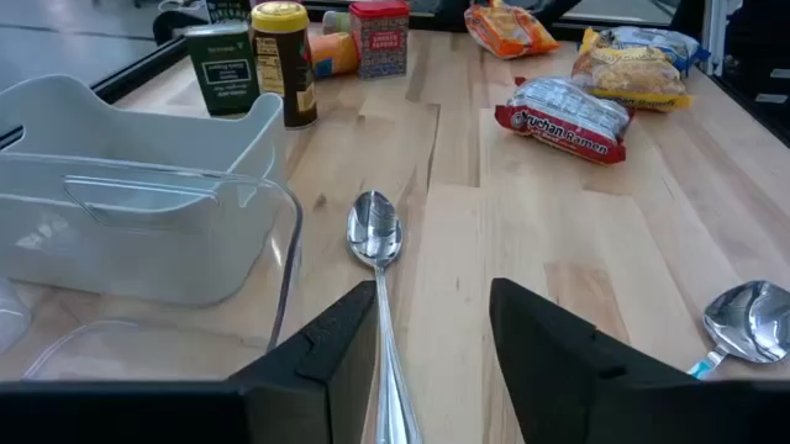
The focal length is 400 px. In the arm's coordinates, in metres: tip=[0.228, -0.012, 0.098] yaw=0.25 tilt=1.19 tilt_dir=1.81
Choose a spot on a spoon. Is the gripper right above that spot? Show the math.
Spoon: at (747, 315)
Where the gripper would land: below the picture
Error right in the picture ≈ 0.194 m
Error up in the picture ≈ 0.068 m
Picture right, in the arm's axes = (cos(yaw), sin(yaw)) = (cos(0.25), sin(0.25)) = (0.969, 0.247)
Picture up, in the arm's axes = (-sin(yaw), cos(yaw)) = (-0.247, 0.969)
Move = error right · picture right + error up · picture up = 0.194 · (0.969, 0.247) + 0.068 · (-0.247, 0.969) = (0.171, 0.114) m
New position = tip + move = (0.228, -0.012) + (0.171, 0.114) = (0.399, 0.102) m
Distance to move = √(0.171² + 0.114²) = 0.206 m
Lined up (within 0.02 m)? 0.206 ≥ 0.02, so no
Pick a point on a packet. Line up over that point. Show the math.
Packet: at (577, 122)
Where the gripper would land: below the picture
Error right in the picture ≈ 0.155 m
Error up in the picture ≈ 0.267 m
Picture right, in the arm's axes = (cos(yaw), sin(yaw)) = (cos(0.25), sin(0.25)) = (0.969, 0.247)
Picture up, in the arm's axes = (-sin(yaw), cos(yaw)) = (-0.247, 0.969)
Move = error right · picture right + error up · picture up = 0.155 · (0.969, 0.247) + 0.267 · (-0.247, 0.969) = (0.084, 0.297) m
New position = tip + move = (0.228, -0.012) + (0.084, 0.297) = (0.312, 0.285) m
Distance to move = √(0.084² + 0.297²) = 0.309 m
Lined up already (within 0.02 m)? 0.309 ≥ 0.02, so no
